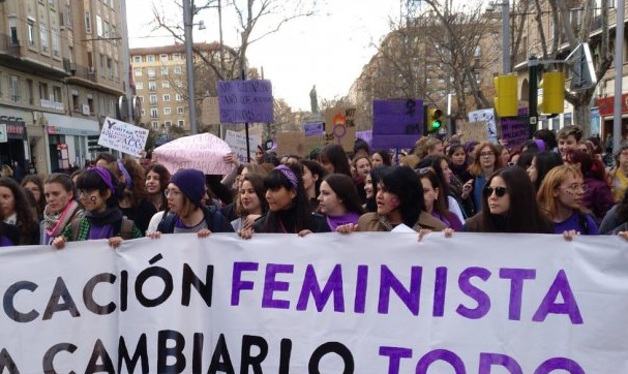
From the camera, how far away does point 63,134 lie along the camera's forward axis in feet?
138

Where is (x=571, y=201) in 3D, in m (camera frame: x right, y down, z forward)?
(1.58, 0.10, 4.09)

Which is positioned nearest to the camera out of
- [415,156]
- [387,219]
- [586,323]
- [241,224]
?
[586,323]

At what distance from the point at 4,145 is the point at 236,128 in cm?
1456

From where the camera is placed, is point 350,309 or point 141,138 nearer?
point 350,309

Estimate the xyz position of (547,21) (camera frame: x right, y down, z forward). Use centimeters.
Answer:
(1414, -1008, 4040)

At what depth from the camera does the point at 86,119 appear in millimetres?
47103

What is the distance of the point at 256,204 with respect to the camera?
14.9 ft

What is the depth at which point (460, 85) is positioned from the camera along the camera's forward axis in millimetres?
33301

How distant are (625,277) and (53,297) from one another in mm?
2891

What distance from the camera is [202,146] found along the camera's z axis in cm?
898

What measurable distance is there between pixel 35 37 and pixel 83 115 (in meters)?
10.4

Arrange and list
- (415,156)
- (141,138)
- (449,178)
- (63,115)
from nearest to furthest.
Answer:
(449,178) < (415,156) < (141,138) < (63,115)

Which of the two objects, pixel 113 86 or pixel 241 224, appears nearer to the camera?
pixel 241 224

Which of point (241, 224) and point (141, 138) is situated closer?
point (241, 224)

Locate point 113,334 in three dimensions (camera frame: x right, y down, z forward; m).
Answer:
(-1.10, 0.81, 3.41)

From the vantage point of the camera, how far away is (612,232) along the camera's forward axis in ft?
12.5

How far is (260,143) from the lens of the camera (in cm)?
2094

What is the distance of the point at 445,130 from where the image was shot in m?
35.5

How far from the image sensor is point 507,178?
3.54m

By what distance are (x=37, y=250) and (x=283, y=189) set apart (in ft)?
4.96

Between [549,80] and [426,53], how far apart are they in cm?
2572

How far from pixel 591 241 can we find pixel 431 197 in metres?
1.47
